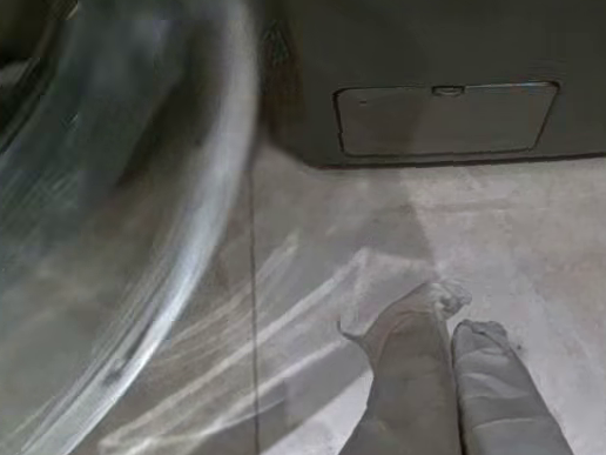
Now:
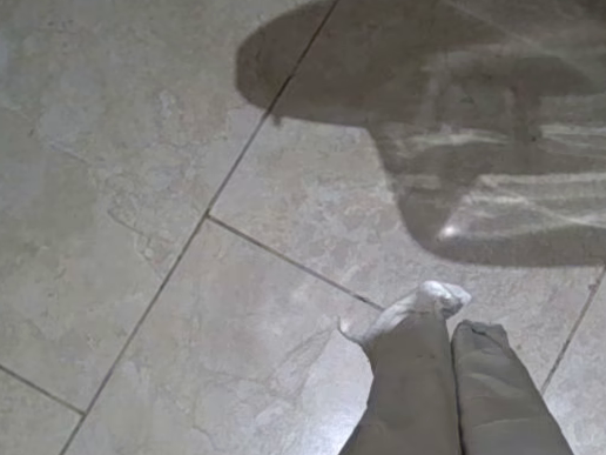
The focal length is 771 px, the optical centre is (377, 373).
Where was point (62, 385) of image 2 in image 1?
out of view
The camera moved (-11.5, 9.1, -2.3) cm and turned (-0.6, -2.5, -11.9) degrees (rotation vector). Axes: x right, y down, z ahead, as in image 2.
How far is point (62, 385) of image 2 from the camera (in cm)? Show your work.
Same point in image 1: out of view, so can't triangulate
Depth ≈ 62.7 cm
